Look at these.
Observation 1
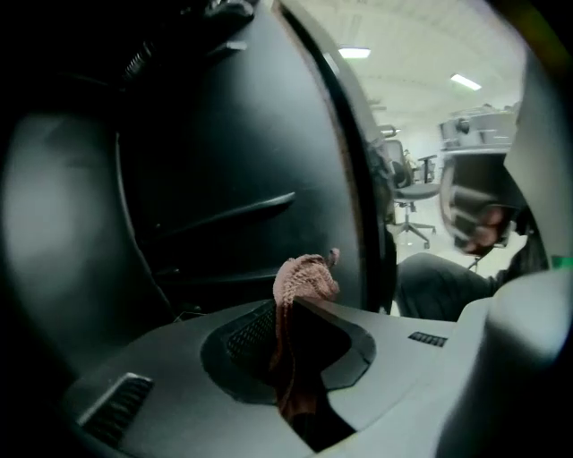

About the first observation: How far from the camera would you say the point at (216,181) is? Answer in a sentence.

As far as I can tell, the point at (216,181) is 124 millimeters from the camera.

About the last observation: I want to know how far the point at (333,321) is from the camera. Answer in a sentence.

The point at (333,321) has a depth from the camera of 66 millimeters.

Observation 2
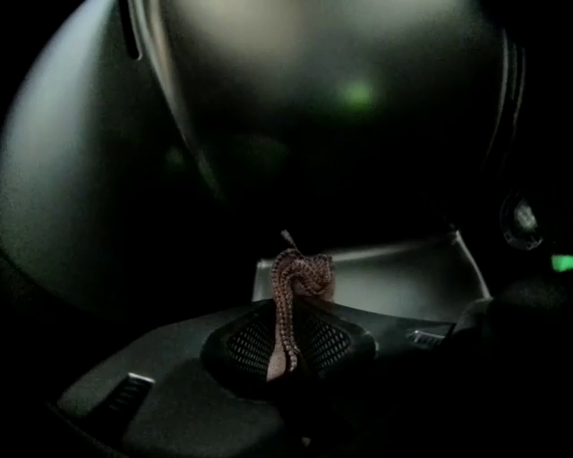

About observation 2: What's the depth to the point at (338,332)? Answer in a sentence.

From the lens, the point at (338,332) is about 56 millimeters away.

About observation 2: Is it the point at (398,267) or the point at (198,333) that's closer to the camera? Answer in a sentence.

Between the point at (198,333) and the point at (398,267), the nearer to the camera turns out to be the point at (198,333).

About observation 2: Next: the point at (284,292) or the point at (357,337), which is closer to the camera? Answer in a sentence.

Measured from the camera, the closer of the point at (284,292) and the point at (357,337) is the point at (357,337).

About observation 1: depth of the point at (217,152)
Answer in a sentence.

The range from the camera to the point at (217,152) is 120 millimeters.

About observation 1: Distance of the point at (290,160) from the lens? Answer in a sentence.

The range from the camera to the point at (290,160) is 117 millimeters.

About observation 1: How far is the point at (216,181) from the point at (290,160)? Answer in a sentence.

The Euclidean distance from the point at (216,181) to the point at (290,160) measures 77 millimeters.

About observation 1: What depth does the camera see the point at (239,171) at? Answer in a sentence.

The point at (239,171) sits 121 millimeters from the camera.

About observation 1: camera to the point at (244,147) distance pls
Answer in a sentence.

In camera coordinates, the point at (244,147) has a depth of 118 millimeters.

